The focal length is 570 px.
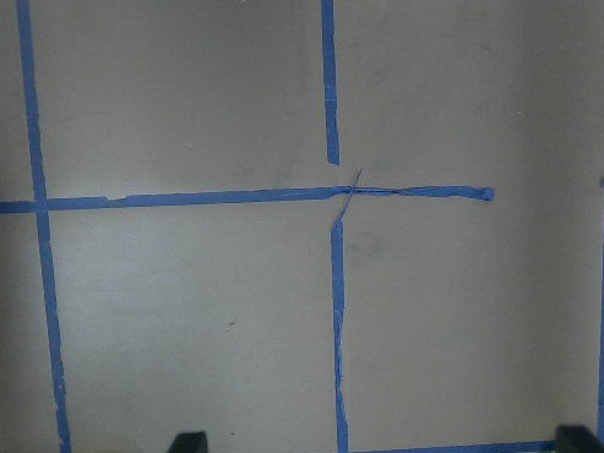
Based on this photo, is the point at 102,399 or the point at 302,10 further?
the point at 102,399

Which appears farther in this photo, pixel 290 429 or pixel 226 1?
pixel 290 429

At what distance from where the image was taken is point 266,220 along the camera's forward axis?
1.584 ft

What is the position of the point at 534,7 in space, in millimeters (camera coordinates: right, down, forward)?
(191, -180, 461)

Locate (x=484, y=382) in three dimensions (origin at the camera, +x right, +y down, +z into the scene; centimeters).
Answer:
(16.2, 13.9, 49.5)

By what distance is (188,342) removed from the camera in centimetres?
49.5

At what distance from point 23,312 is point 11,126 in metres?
0.15

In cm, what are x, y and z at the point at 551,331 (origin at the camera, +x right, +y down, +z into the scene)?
(22.1, 9.3, 48.9)

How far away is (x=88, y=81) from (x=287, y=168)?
0.17 meters

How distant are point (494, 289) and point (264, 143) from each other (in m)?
0.23

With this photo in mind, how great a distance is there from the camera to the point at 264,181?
1.573 feet

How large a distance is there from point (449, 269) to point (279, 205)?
15.6 centimetres

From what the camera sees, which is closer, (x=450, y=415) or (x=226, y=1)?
(x=226, y=1)

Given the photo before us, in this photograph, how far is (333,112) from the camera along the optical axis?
1.550 ft

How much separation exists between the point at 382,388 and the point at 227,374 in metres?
0.14

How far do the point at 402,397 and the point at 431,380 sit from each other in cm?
3.0

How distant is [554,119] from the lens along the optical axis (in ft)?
1.54

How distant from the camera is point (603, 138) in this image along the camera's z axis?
0.47m

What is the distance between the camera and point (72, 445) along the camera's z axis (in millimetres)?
506

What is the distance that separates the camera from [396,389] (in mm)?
497

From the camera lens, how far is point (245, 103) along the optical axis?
47.3 centimetres
